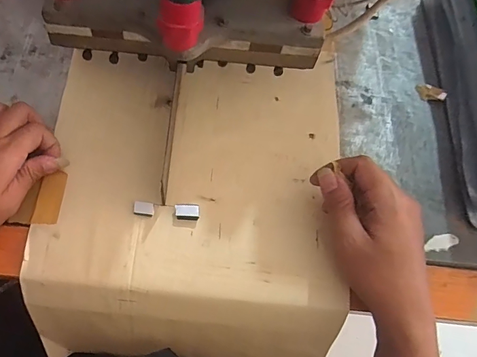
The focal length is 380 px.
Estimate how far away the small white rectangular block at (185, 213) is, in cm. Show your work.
Endpoints: (174, 212), (199, 212)
Real size ~ 2.5 cm
Apparent size = 199 - 174 = 25 px
Depth = focal length * real size / apparent size = 380 * 2.5 / 25 = 38.0 cm
